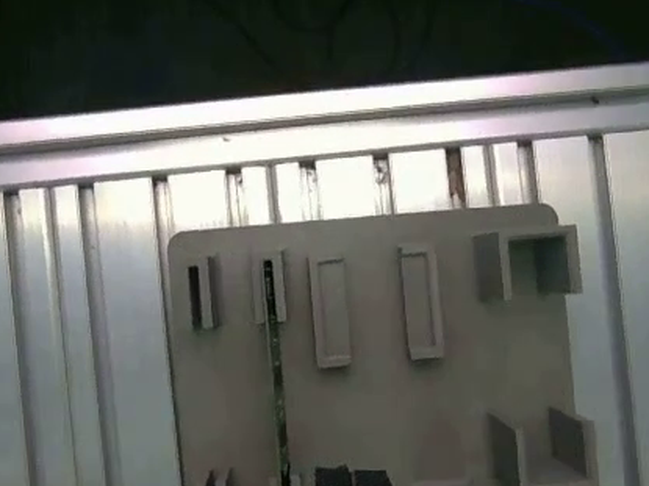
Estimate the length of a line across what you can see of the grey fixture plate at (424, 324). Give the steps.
Real span ≈ 20.9 cm
Opposite edges: (177, 409), (571, 378)
Span in pixels = √((571 - 177)² + (409 - 378)²) = 395 px
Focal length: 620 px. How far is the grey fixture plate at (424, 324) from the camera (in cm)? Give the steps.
Distance from the camera = focal length · real span / span in pixels = 620 · 20.9 / 395 = 32.8 cm
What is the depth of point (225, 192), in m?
0.334
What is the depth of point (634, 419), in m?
0.335
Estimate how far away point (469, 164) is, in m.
0.337
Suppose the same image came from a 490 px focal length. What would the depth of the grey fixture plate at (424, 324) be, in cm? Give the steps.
Distance from the camera = focal length · real span / span in pixels = 490 · 20.9 / 395 = 25.9 cm
